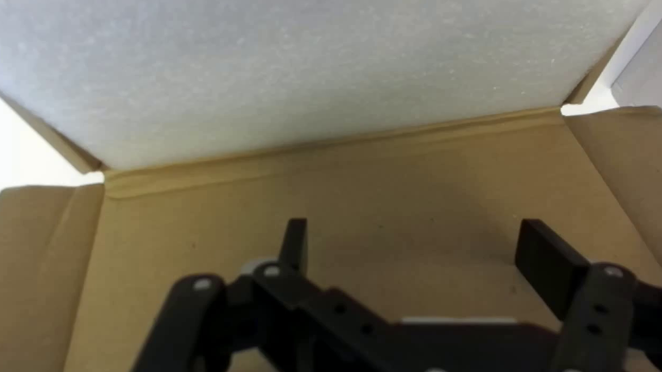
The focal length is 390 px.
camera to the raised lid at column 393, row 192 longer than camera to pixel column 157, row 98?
yes
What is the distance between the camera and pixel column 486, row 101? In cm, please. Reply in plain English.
In camera coordinates, pixel column 486, row 101 has a depth of 19.4 cm.
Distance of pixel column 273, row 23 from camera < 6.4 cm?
no
